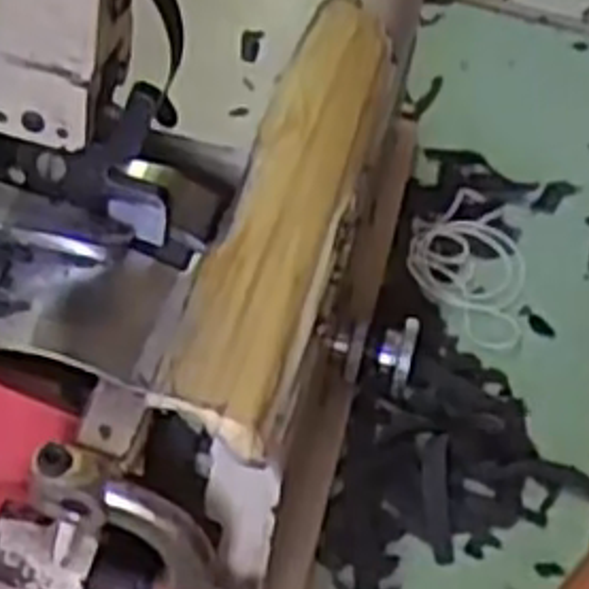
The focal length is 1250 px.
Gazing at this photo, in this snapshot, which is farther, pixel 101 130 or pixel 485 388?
pixel 485 388

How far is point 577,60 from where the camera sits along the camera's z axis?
0.893 meters

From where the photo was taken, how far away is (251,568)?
0.431m

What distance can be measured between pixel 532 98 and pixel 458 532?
409 millimetres

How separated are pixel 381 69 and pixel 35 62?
0.754 feet

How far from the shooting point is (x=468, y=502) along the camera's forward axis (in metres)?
0.556

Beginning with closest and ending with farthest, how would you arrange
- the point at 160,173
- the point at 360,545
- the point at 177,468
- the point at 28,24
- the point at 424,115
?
the point at 28,24, the point at 177,468, the point at 160,173, the point at 360,545, the point at 424,115

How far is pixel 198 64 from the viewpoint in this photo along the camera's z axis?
504 mm

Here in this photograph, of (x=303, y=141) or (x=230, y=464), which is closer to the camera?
(x=230, y=464)

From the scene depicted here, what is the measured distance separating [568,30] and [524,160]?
0.143m

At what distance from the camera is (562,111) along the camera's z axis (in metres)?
0.870

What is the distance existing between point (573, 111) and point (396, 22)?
0.651 ft

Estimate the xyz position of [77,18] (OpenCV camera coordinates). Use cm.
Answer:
(-6.4, -8.2, 36.3)

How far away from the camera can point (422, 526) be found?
54.6cm

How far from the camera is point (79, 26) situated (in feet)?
1.189

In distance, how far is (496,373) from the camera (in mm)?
626

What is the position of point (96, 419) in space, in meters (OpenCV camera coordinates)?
(-0.063, 0.039, 0.398)

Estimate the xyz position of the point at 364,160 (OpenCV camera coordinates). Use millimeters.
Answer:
(29, -56, 524)

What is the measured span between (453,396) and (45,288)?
246mm

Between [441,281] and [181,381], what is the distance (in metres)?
0.303

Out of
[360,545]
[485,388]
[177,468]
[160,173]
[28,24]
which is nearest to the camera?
[28,24]

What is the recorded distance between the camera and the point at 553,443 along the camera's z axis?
0.584 meters

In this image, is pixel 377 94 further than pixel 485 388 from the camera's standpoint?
No
